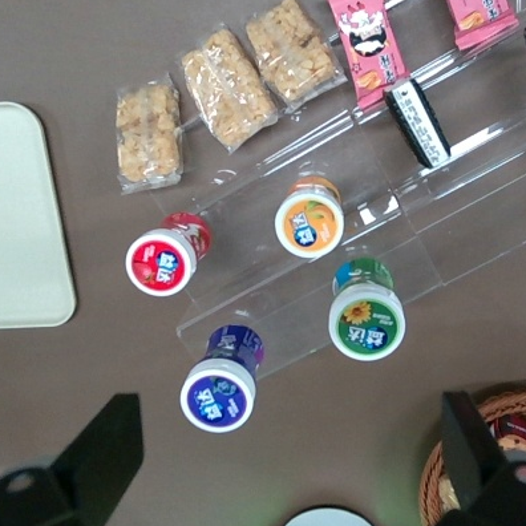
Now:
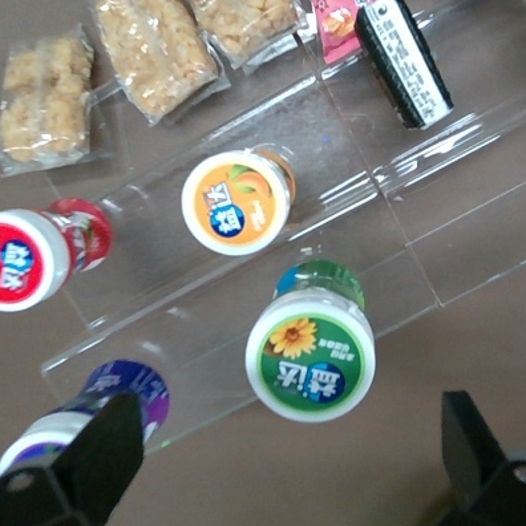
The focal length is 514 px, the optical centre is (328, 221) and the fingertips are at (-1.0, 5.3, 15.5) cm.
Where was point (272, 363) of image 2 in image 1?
[345, 327]
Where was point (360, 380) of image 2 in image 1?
[396, 336]
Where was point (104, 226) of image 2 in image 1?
[206, 232]
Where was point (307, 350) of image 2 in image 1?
[365, 319]
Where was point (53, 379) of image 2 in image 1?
[184, 337]
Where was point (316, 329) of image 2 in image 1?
[371, 308]
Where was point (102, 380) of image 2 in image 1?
[225, 338]
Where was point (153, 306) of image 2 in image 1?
[250, 289]
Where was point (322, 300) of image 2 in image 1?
[373, 291]
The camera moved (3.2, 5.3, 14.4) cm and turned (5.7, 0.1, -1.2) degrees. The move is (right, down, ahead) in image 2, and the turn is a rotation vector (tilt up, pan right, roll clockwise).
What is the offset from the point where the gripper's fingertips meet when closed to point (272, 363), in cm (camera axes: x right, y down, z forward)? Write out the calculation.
In image 1: (345, 327)
Lens distortion: small
Corrected for the turn = (345, 327) rotated by (-5.7, -0.1, 1.2) degrees = (342, 382)
Parallax in x = 342 − 272 = 70 px
Pixels from centre = 342 − 328 = 14 px
Depth = (focal length × move right − pixels from centre × move ahead) / parallax = (514 × 3.2 − 14 × 14.4) / 70 = (1644.8 − 201.6) / 70 = 1443.2 / 70 = 20.6 cm
Right of the camera = (x − centre x) × depth / focal length = (272 − 328) × 20.6 / 514 = -2.2 cm
Down from the camera = (y − centre y) × depth / focal length = (363 − 221) × 20.6 / 514 = 5.7 cm
Offset = (right, down, depth) − fingertips = (-2.2, 5.7, 20.6) − (-1.0, 5.3, 15.5) = (-1.2, 0.4, 5.1) cm
Between the fingers? no
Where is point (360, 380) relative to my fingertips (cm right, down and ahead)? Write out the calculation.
In image 1: (396, 336)
Lens distortion: small
Corrected for the turn = (396, 336) rotated by (-5.7, -0.1, 1.2) degrees = (394, 393)
Parallax in x = 394 − 360 = 34 px
Pixels from centre = 394 − 328 = 66 px
Depth = (focal length × move right − pixels from centre × move ahead) / parallax = (514 × 3.2 − 66 × 14.4) / 34 = (1644.8 − 950.4) / 34 = 694.4 / 34 = 20.4 cm
Right of the camera = (x − centre x) × depth / focal length = (360 − 328) × 20.4 / 514 = 1.3 cm
Down from the camera = (y − centre y) × depth / focal length = (380 − 221) × 20.4 / 514 = 6.3 cm
Offset = (right, down, depth) − fingertips = (1.3, 6.3, 20.4) − (-1.0, 5.3, 15.5) = (2.3, 1.0, 4.9) cm
Between the fingers? no
